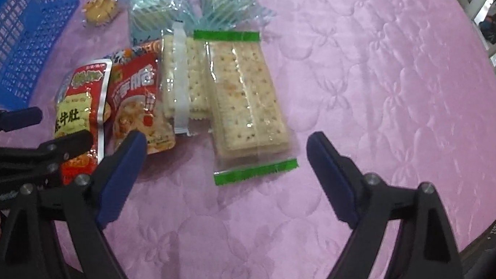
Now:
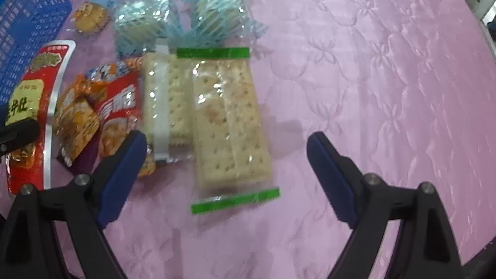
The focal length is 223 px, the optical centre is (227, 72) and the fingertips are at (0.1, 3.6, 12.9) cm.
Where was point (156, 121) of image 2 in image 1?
[176, 96]
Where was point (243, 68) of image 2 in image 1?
[255, 49]
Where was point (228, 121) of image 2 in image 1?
[246, 94]
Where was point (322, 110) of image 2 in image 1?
[329, 86]
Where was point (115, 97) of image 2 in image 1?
[132, 76]
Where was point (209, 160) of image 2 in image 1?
[231, 129]
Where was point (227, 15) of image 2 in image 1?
[239, 2]
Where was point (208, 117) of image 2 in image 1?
[227, 90]
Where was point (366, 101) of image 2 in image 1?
[369, 80]
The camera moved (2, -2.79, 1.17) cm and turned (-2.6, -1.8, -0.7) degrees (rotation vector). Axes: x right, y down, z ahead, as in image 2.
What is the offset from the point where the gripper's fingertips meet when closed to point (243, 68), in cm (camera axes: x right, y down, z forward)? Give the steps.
Match in image 1: (255, 49)
Lens distortion: small
With the camera's turn undone = (255, 49) rotated by (2.6, 1.8, 0.7) degrees = (263, 39)
Parallax in y = 39 - 68 = -29 px
Pixels from centre = 39 - 72 = -33 px
Depth = (focal length * move down - pixels from centre * move ahead) / parallax = (223 * (-2.79) - (-33) * 1.17) / (-29) = (-622.17 - (-38.61)) / (-29) = -583.56 / (-29) = 20.1 cm
Right of the camera = (x - centre x) * depth / focal length = (243 - 227) * 20.1 / 223 = 1.4 cm
Down from the camera = (y - centre y) * depth / focal length = (68 - 72) * 20.1 / 223 = -0.4 cm
From the fingertips = (right, down, depth) - fingertips = (1.4, -0.4, 20.1) - (0.1, 3.6, 12.9) = (1.3, -4.0, 7.2) cm
Between the fingers? no
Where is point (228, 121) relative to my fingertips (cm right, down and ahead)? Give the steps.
Match in image 1: (246, 94)
Lens distortion: small
With the camera's turn undone = (246, 94) rotated by (2.6, 1.8, 0.7) degrees = (253, 84)
Parallax in y = 84 - 121 = -37 px
Pixels from centre = 84 - 72 = 12 px
Depth = (focal length * move down - pixels from centre * move ahead) / parallax = (223 * (-2.79) - 12 * 1.17) / (-37) = (-622.17 - 14.04) / (-37) = -636.21 / (-37) = 17.2 cm
Right of the camera = (x - centre x) * depth / focal length = (228 - 227) * 17.2 / 223 = 0.1 cm
Down from the camera = (y - centre y) * depth / focal length = (121 - 72) * 17.2 / 223 = 3.8 cm
From the fingertips = (right, down, depth) - fingertips = (0.1, 3.8, 17.2) - (0.1, 3.6, 12.9) = (0.0, 0.2, 4.3) cm
Between the fingers? no
